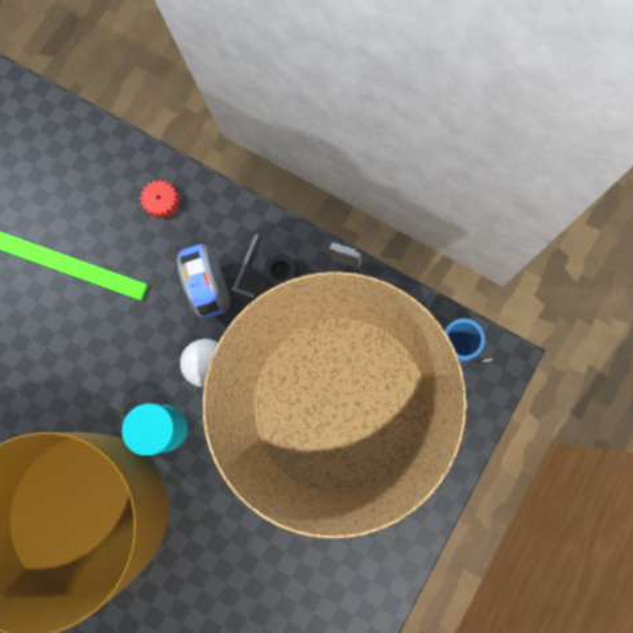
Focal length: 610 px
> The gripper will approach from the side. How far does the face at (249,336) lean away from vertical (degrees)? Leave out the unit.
6
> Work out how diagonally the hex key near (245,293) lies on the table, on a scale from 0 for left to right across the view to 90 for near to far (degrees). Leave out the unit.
69
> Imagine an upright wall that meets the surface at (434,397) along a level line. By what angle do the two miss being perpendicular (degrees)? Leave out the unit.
78
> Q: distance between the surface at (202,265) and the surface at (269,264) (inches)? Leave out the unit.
4
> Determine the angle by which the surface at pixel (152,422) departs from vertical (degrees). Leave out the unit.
90
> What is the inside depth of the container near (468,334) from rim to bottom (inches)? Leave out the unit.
3
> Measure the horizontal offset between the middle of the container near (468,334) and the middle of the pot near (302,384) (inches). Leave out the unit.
6
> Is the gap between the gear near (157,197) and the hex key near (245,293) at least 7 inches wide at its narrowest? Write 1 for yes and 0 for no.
0
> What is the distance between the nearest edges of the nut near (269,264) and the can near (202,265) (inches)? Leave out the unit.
2
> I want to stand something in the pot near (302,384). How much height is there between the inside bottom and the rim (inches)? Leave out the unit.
6
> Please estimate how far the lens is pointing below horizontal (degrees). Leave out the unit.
80
